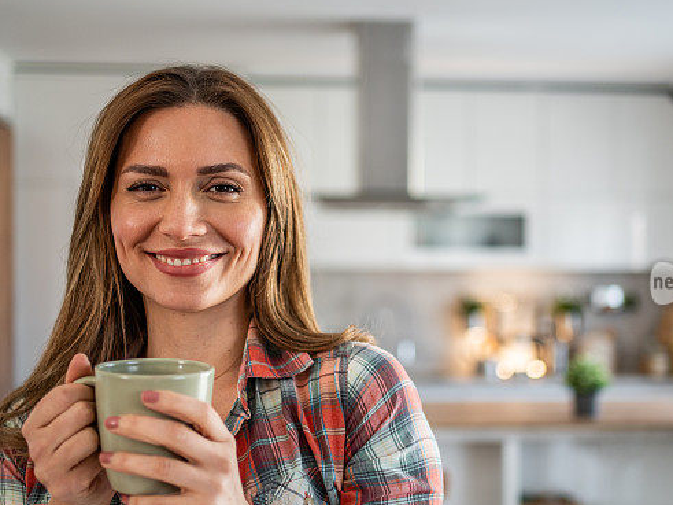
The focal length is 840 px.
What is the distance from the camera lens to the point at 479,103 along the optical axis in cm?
502

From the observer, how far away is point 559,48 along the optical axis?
14.3 ft

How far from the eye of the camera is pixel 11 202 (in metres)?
4.80

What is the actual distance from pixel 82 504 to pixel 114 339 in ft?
0.96

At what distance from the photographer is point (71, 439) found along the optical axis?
70cm

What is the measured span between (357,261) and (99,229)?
397cm

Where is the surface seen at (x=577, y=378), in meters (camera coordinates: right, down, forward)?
(1.00, 0.52, 3.41)

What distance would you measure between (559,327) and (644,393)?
697 mm

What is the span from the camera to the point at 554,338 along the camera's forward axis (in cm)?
522

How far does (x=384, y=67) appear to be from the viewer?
3.90 meters

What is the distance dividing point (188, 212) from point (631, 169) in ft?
15.1

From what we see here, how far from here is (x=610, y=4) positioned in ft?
11.8

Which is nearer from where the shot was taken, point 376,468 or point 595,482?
point 376,468

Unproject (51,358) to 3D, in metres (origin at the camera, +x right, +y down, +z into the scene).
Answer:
(-0.33, 0.13, 1.01)

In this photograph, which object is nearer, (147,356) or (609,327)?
(147,356)

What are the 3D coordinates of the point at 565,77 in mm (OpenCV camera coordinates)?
(1365, -1043, 4973)

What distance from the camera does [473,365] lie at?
526 cm

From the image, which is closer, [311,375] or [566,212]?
[311,375]

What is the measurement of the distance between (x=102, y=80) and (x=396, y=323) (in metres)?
2.25

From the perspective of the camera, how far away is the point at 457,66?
476 cm

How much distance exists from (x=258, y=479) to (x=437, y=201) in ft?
9.69

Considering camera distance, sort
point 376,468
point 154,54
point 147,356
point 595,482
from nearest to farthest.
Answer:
point 376,468 → point 147,356 → point 595,482 → point 154,54

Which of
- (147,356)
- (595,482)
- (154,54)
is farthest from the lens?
(154,54)
